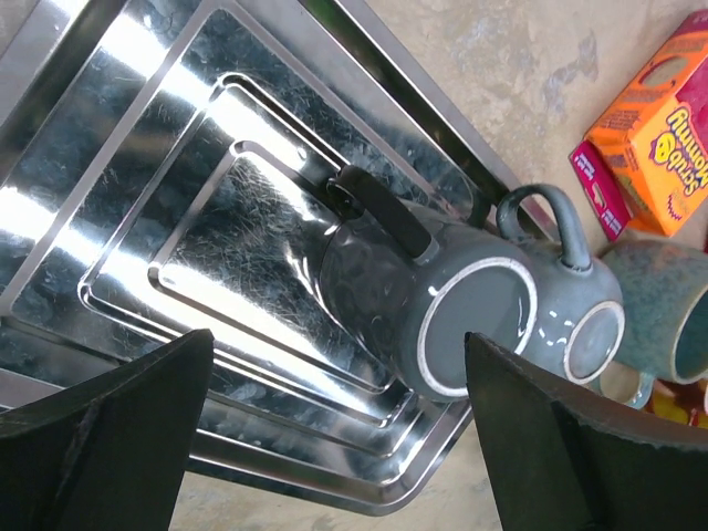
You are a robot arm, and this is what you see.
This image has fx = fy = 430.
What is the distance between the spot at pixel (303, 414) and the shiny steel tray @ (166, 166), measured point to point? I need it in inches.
6.8 inches.
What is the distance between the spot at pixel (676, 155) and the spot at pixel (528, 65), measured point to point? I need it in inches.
5.2 inches.
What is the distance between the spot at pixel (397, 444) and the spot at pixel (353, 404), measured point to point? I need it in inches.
2.4 inches.
